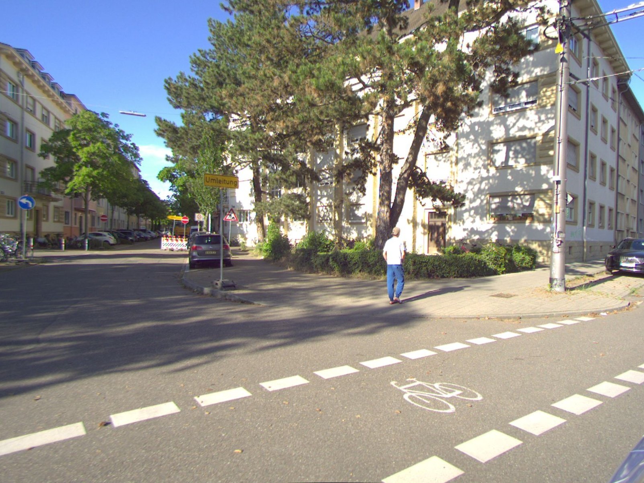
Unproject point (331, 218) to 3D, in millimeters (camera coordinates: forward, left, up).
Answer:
(34585, -885, 1941)

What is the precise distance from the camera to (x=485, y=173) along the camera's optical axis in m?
24.1

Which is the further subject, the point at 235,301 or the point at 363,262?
the point at 363,262

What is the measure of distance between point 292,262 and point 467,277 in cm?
675

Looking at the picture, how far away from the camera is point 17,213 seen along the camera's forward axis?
114 ft

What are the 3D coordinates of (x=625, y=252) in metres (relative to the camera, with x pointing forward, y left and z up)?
(17.23, -13.44, -0.46)

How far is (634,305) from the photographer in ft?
30.8

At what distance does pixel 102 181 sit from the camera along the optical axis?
111 ft

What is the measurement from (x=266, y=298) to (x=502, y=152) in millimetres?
19652

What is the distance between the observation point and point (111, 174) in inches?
1387

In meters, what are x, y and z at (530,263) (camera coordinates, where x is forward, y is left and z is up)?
(17.91, -9.50, -0.96)

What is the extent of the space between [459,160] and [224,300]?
67.3 ft

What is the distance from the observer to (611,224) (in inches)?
1200

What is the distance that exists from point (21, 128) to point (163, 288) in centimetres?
3410

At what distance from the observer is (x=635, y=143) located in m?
37.9

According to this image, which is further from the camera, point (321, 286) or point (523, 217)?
point (523, 217)

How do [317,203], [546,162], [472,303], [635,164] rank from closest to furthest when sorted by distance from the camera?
[472,303]
[546,162]
[317,203]
[635,164]

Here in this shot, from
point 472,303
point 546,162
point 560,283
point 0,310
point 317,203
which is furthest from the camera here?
point 317,203

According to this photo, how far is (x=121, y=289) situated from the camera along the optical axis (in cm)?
1055

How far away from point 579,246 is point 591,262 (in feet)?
6.11

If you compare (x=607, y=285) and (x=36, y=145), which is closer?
(x=607, y=285)

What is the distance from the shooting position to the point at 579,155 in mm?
23756

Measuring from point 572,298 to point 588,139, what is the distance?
19884 millimetres
